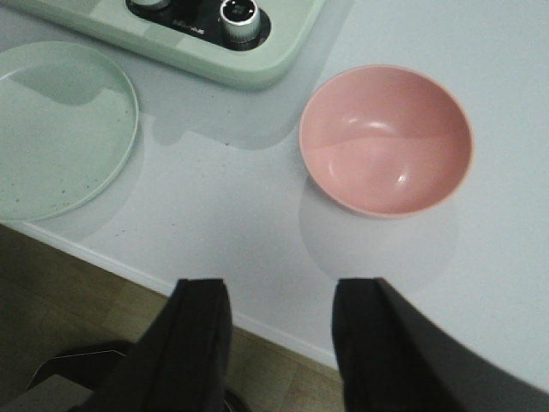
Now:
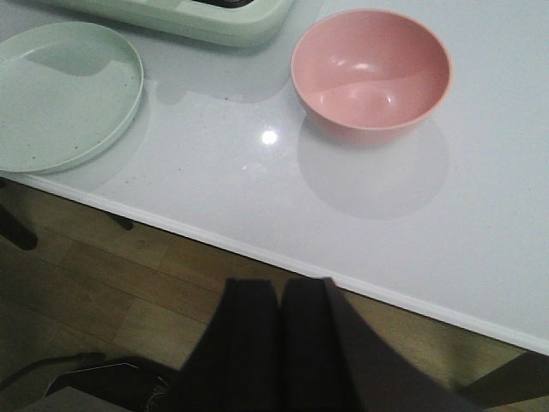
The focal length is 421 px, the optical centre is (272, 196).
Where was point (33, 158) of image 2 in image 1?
[17, 200]
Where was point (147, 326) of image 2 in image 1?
[137, 311]
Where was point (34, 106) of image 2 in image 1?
[19, 137]
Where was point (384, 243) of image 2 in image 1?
hidden
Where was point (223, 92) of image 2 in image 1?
[224, 135]
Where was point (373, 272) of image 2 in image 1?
hidden
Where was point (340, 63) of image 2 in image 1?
[351, 120]
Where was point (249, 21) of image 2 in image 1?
[256, 69]
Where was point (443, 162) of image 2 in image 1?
[451, 238]
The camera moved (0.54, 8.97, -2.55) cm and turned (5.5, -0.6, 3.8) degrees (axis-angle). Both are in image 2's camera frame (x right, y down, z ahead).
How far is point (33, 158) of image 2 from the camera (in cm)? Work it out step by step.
Same point in image 1: (17, 200)
Lens distortion: small
Corrected for the turn = (17, 200) rotated by (-5.5, 0.6, -3.8) degrees = (23, 257)
Shift in y = 257 − 158 = 99 px
Pixels from centre = 257 − 196 = 61 px
Depth = (focal length × move down − pixels from centre × move ahead) ÷ shift = (421 × 8.97 − 61 × (-2.55)) ÷ 99 = (3776.37 − (-155.55)) ÷ 99 = 3931.92 ÷ 99 = 39.7 cm
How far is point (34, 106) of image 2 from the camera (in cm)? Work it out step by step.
Same point in image 1: (19, 137)
Lens distortion: small
Corrected for the turn = (19, 137) rotated by (-5.5, 0.6, -3.8) degrees = (25, 194)
Shift in y = 194 − 106 = 88 px
Pixels from centre = 194 − 196 = -2 px
Depth = (focal length × move down − pixels from centre × move ahead) ÷ shift = (421 × 8.97 − (-2) × (-2.55)) ÷ 88 = (3776.37 − 5.1) ÷ 88 = 3771.27 ÷ 88 = 42.9 cm
